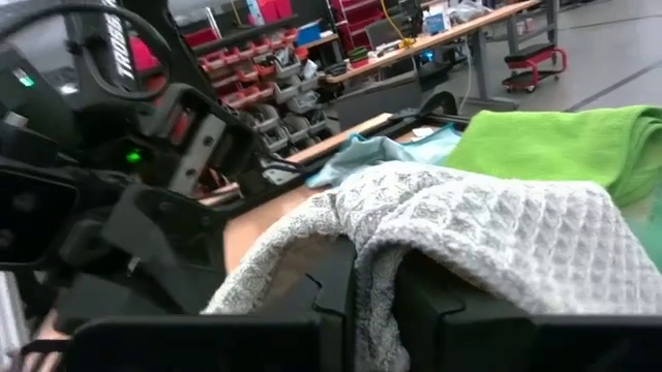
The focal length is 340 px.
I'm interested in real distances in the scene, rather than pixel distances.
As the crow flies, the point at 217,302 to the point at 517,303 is 0.08 m.
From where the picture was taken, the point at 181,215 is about 0.18 m away.
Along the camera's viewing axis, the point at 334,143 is 0.75 m out.
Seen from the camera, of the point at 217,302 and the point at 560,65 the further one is the point at 560,65.
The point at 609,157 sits 0.26 m from the camera.
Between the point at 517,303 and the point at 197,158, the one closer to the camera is the point at 517,303.
